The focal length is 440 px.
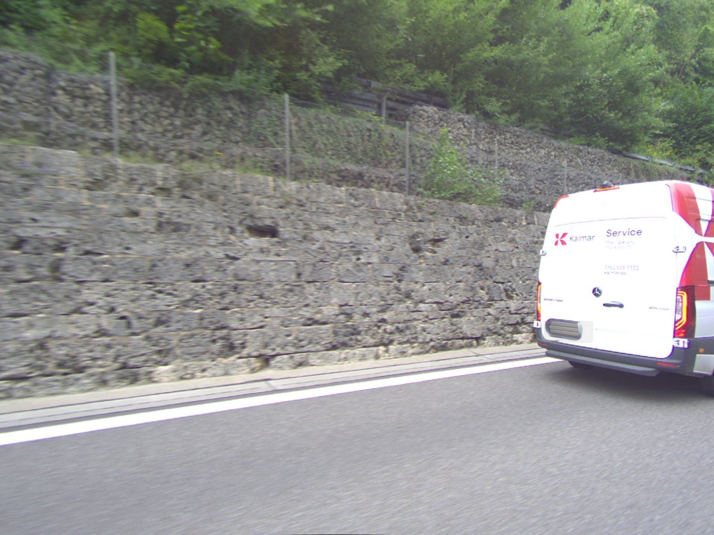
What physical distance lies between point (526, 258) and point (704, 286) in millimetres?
2070

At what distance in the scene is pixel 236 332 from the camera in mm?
5892

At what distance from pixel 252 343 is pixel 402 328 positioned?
266 cm

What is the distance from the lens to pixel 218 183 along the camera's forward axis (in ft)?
20.6

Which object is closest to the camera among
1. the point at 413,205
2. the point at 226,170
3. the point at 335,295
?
the point at 226,170

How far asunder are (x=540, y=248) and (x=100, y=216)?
5.31 metres

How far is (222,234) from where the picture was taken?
20.1 ft

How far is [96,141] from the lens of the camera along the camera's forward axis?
6.10 metres

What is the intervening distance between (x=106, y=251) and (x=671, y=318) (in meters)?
6.48

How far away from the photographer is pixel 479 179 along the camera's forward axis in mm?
10272

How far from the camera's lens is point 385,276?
7529 mm

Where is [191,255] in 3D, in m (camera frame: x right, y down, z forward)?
(-2.23, -0.16, 5.85)

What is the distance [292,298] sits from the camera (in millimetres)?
6495

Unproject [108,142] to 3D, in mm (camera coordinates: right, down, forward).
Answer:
(-3618, -1751, 6258)

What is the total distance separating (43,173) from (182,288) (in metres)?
2.06

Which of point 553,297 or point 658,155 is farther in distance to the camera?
point 658,155

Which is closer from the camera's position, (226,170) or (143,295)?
(143,295)

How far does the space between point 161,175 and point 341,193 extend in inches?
113

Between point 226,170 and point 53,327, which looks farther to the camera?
point 226,170

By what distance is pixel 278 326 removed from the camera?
20.3 ft

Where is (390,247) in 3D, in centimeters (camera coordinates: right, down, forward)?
(58, -34, 772)

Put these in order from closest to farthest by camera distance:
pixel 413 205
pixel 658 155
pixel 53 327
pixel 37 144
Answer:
1. pixel 53 327
2. pixel 37 144
3. pixel 413 205
4. pixel 658 155

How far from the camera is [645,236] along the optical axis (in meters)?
4.67
